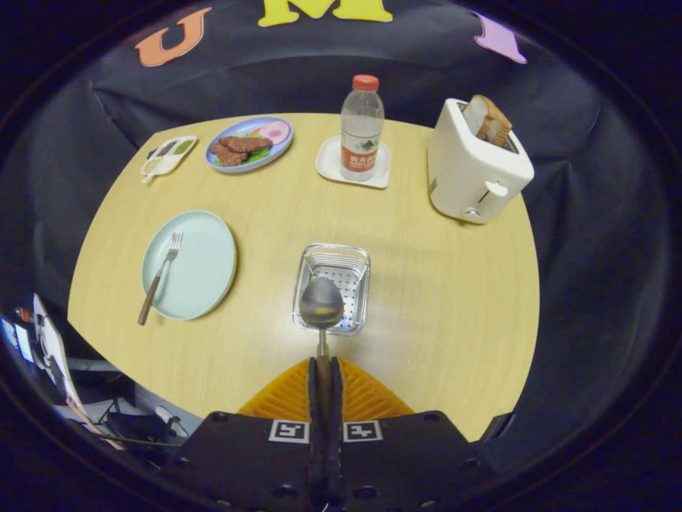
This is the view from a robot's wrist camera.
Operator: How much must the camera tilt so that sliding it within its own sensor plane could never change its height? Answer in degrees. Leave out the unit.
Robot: 17
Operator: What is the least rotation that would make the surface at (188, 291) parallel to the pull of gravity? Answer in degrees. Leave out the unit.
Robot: 86
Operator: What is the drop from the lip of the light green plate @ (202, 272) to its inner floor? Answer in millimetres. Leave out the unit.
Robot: 23
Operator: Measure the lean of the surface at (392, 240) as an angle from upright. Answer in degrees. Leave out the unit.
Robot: 90
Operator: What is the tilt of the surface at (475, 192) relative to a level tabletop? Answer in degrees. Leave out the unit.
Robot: 88
